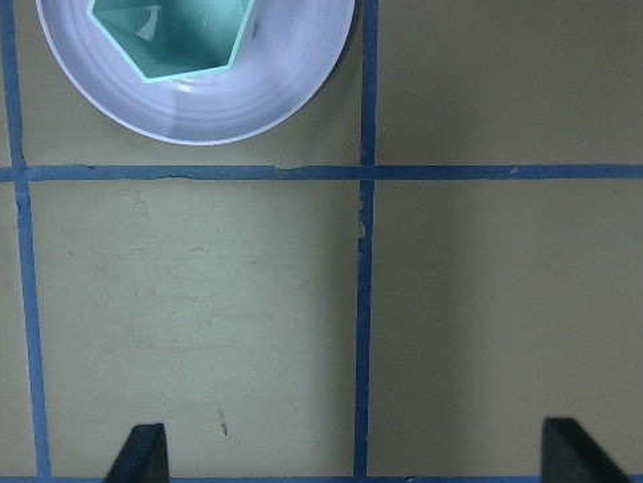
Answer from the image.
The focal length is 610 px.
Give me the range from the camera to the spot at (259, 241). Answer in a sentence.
Looking through the camera, the spot at (259, 241) is about 43.7 cm away.
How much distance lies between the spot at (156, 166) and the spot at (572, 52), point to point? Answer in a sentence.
The spot at (156, 166) and the spot at (572, 52) sit about 29.4 cm from each other.
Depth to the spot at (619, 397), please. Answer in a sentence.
From the lens, the spot at (619, 397) is about 47.3 cm away.
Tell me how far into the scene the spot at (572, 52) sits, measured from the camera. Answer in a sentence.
The estimated depth of the spot at (572, 52) from the camera is 41.4 cm.
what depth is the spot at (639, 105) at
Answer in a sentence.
The picture puts the spot at (639, 105) at a depth of 42.4 cm.
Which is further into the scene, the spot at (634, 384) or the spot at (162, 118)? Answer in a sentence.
Of the two, the spot at (634, 384) and the spot at (162, 118), the farther is the spot at (634, 384).
